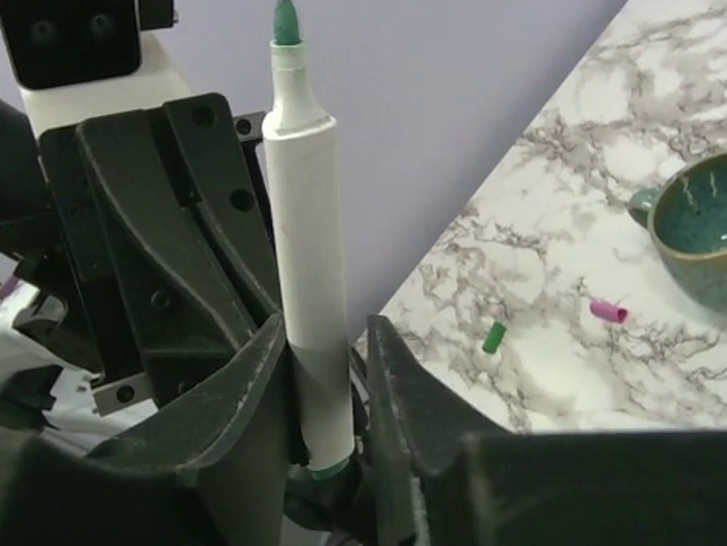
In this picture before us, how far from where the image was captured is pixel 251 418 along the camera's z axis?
8.5 cm

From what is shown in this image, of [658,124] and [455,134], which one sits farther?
[455,134]

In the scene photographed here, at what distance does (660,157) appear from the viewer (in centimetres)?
58.0

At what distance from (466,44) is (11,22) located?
653mm

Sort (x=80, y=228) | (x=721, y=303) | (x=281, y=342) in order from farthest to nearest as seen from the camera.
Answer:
(x=721, y=303) → (x=80, y=228) → (x=281, y=342)

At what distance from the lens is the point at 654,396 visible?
457 millimetres

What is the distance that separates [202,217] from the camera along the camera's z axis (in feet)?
0.599

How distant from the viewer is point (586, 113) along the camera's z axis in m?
0.703

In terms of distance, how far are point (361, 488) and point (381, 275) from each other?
34.6 centimetres

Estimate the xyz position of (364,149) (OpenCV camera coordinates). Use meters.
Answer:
(0.000, -0.153, 0.758)

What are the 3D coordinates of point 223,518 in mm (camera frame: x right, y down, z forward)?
(-15, 26, 66)

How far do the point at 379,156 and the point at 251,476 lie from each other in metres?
0.707

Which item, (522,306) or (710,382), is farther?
(522,306)

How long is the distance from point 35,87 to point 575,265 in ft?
1.649

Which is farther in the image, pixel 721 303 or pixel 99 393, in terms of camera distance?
pixel 721 303

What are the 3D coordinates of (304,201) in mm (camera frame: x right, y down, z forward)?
(-10, -12, 102)

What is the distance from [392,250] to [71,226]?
64.1cm

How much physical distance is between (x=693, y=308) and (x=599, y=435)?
19.60 inches

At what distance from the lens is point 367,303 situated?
32.84 inches

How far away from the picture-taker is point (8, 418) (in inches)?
19.39

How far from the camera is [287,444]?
0.391 ft

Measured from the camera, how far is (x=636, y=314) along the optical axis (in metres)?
0.506

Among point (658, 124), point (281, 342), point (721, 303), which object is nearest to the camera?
point (281, 342)
